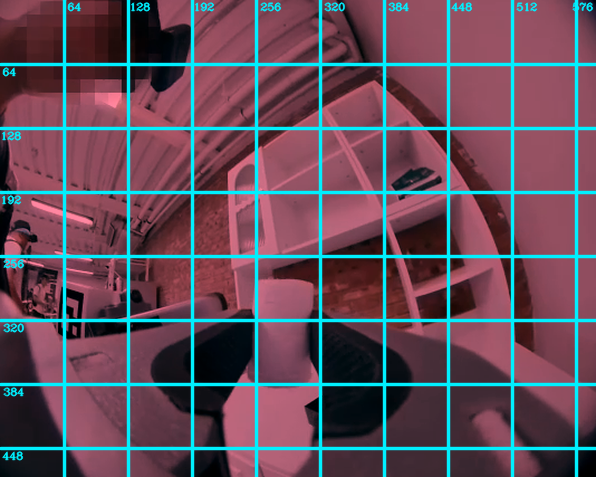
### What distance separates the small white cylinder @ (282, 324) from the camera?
About 10 cm

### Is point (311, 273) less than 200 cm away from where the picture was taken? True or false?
True

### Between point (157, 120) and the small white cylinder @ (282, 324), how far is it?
About 214 cm

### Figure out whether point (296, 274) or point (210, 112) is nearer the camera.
Point (296, 274)

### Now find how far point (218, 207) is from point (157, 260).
About 170 cm

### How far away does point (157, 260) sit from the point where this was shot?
About 220 cm

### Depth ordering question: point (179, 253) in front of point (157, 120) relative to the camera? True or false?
False

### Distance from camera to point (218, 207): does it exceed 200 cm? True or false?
False

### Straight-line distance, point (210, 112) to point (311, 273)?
About 189 cm

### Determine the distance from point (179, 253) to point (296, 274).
About 170 cm

